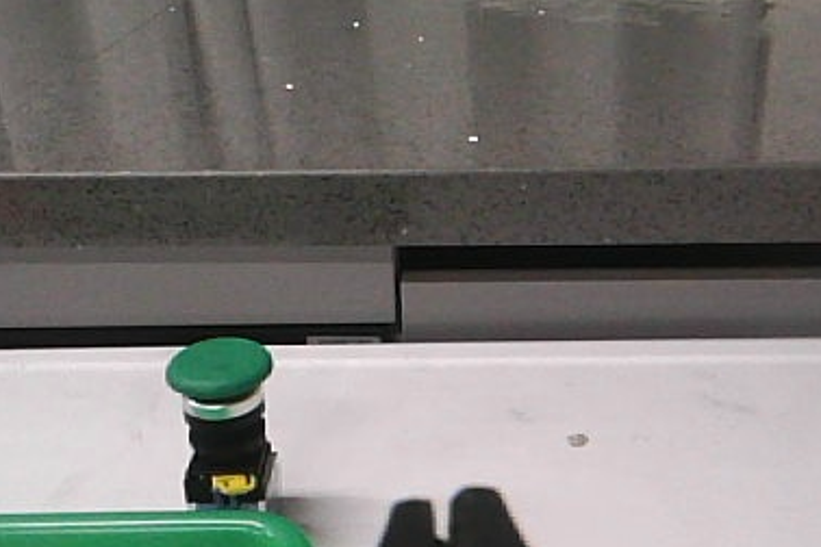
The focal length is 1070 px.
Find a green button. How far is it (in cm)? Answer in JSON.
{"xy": [222, 367], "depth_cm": 38.9}
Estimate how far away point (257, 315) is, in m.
0.568
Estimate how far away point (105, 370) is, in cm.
55.0
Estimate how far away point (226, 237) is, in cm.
53.1
